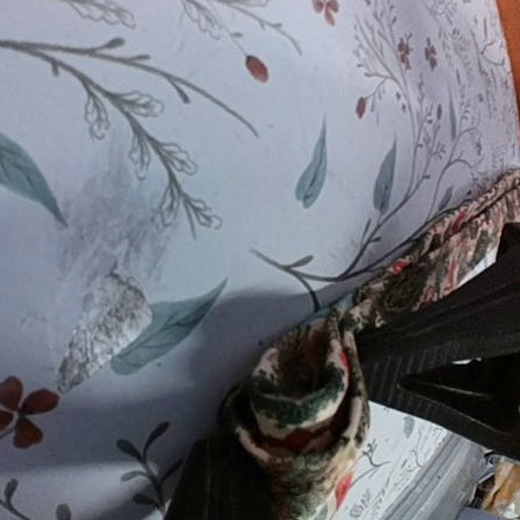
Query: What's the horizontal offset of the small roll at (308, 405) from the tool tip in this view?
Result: From here, 0.019 meters to the right.
